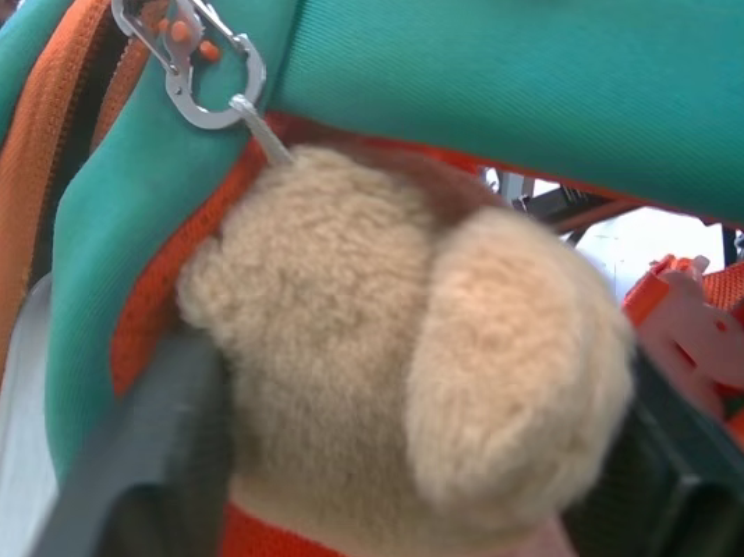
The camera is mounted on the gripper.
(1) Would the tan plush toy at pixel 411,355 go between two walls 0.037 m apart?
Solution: no
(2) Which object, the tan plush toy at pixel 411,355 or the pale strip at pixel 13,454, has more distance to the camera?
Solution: the pale strip
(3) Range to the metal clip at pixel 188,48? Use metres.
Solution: 0.08 m
